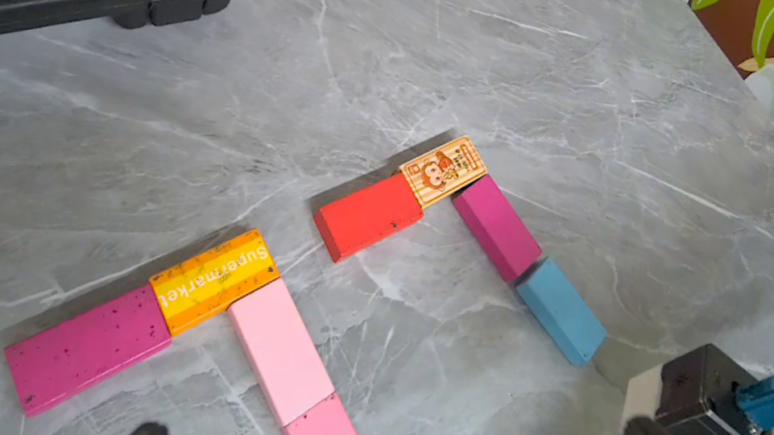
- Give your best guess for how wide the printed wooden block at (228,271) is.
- 2.8 centimetres wide.
